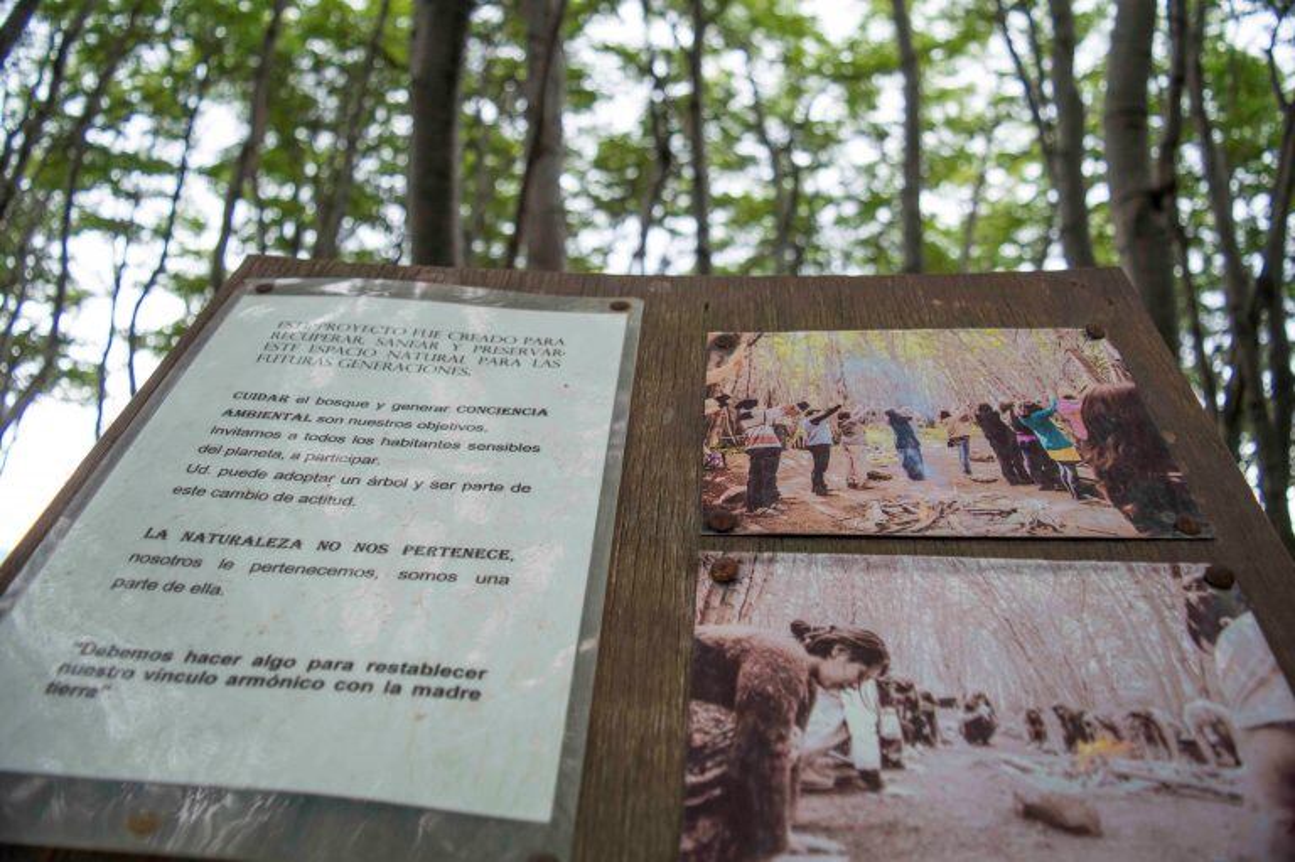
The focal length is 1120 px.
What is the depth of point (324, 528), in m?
0.459
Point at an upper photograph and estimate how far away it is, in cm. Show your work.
Location: (934, 436)
Edge pixels: (707, 420), (1167, 451)
Size in the image = √((1167 − 707)² + (451 − 420)²) = 461 px
True size ≈ 20.5 cm
Distance from the camera = focal length × true size ÷ size in the image = 1120 × 20.5 ÷ 461 = 49.8 cm
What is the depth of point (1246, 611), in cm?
42.9
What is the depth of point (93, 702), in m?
0.412
